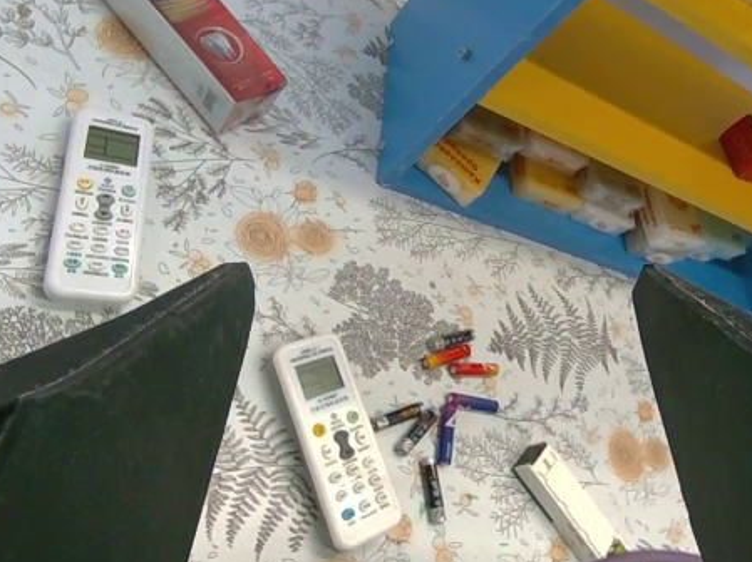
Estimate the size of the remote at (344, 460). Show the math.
Actual span ≈ 12.9 cm
Edges: (303, 340), (371, 539)
Span in pixels = √((371 − 303)² + (539 − 340)²) = 210 px
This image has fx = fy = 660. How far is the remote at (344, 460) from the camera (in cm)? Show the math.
Distance from the camera = focal length × actual span ÷ span in pixels = 660 × 12.9 ÷ 210 = 40.5 cm
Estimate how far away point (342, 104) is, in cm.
57.7
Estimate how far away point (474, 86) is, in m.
0.46
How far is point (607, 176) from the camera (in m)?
0.63
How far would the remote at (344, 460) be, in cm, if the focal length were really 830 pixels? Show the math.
Distance from the camera = focal length × actual span ÷ span in pixels = 830 × 12.9 ÷ 210 = 51.0 cm
